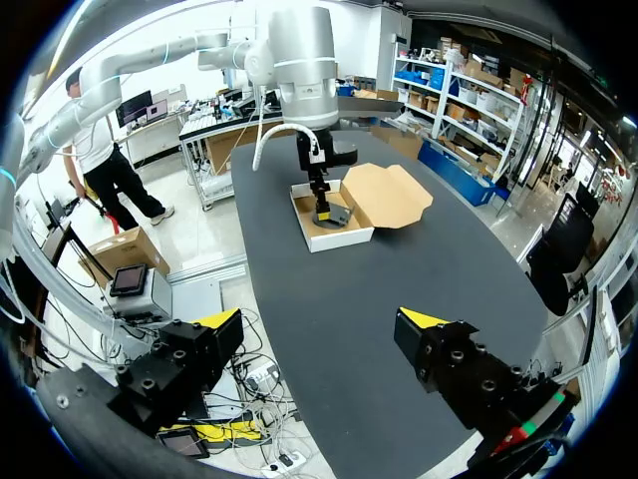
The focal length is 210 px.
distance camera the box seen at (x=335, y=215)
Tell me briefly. From the lens, the box seen at (x=335, y=215) is about 19.2 inches away.
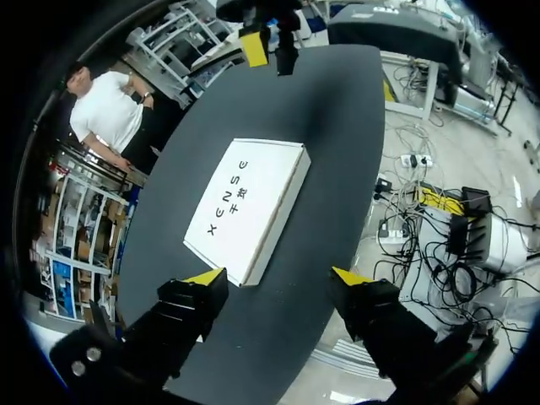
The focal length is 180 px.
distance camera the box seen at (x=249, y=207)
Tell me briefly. From the lens, the box seen at (x=249, y=207) is about 9.0 inches away.
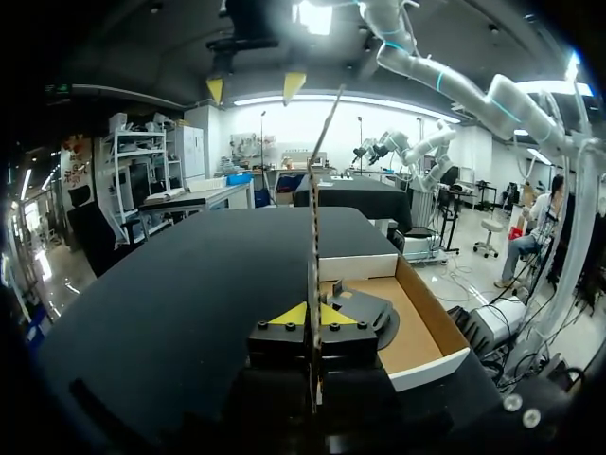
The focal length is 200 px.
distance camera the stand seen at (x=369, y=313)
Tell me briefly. From the lens, the stand seen at (x=369, y=313) is about 8.8 inches away.
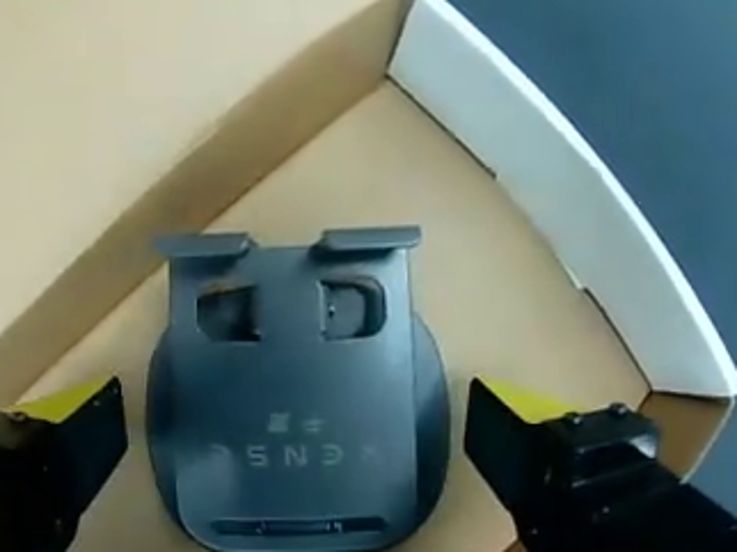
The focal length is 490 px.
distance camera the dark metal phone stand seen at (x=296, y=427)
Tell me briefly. From the lens, the dark metal phone stand seen at (x=296, y=427) is about 4.4 inches away.
